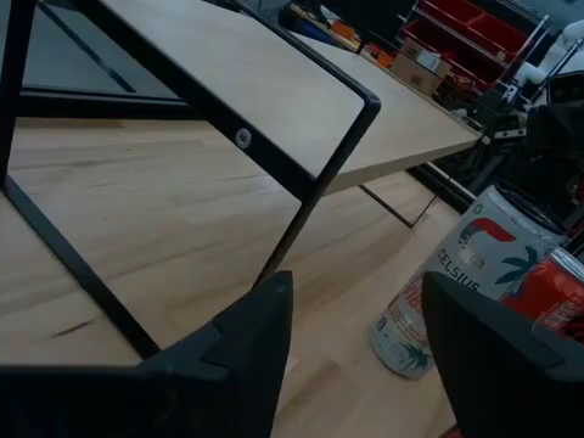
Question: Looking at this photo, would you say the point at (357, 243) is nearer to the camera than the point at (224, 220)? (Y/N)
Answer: N.

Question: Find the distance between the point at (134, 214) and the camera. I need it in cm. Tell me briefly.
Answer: Roughly 30.9 centimeters.

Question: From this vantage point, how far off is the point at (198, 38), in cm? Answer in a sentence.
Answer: It's about 21.1 centimeters away.

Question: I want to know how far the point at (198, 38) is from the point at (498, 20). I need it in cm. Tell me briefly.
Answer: About 364.1 centimeters.

